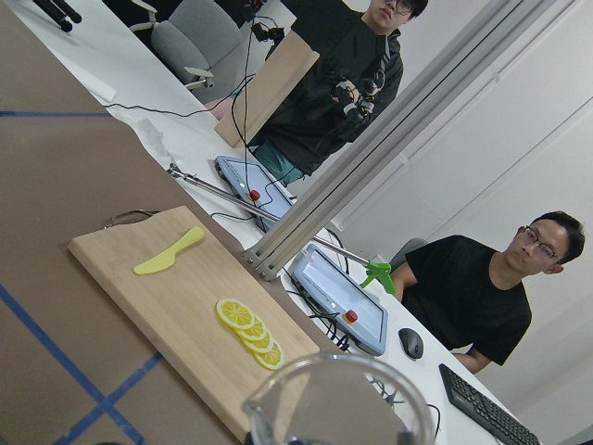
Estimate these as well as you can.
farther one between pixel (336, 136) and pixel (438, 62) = Pixel (336, 136).
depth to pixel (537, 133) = 227 cm.
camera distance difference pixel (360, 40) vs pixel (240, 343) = 63 cm.
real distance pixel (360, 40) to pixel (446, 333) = 112 cm.
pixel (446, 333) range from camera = 166 cm.
